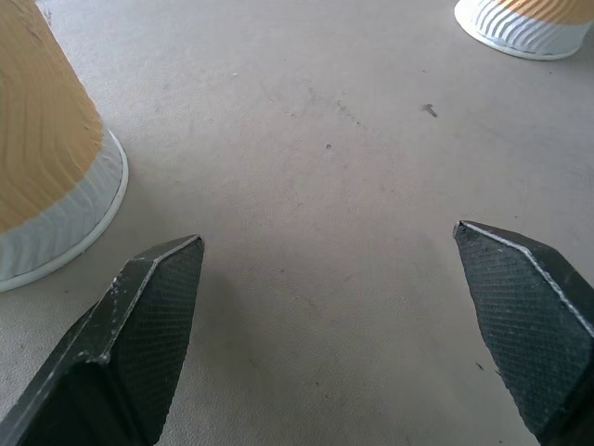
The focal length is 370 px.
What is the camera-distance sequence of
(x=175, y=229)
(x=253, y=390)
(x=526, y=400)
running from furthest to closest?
(x=175, y=229), (x=253, y=390), (x=526, y=400)

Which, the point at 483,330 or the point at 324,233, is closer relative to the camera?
the point at 483,330

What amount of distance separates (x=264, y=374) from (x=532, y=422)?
0.060 metres

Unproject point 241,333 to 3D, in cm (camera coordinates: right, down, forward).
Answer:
(-1.6, 3.0, 10.1)

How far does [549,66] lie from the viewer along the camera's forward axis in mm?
197

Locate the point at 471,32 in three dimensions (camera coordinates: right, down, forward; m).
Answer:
(0.100, -0.112, 0.206)

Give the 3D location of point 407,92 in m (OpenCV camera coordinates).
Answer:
(0.052, -0.063, 0.169)

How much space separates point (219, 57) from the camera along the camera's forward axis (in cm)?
17.4

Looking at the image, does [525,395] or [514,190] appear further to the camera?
[514,190]

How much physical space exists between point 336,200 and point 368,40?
0.373 ft

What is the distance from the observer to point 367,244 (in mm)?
120

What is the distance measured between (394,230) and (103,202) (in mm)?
96

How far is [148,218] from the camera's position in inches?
4.73

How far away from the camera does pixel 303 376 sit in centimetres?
9.7

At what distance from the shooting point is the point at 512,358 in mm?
75

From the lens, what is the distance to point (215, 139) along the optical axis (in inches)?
5.60

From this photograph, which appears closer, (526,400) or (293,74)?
(526,400)

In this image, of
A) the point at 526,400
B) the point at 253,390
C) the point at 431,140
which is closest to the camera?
the point at 526,400

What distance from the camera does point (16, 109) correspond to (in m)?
0.081

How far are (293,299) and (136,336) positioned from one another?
0.172 ft

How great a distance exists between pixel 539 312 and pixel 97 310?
0.080m

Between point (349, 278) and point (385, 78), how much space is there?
110 mm

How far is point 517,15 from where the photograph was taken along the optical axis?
184mm
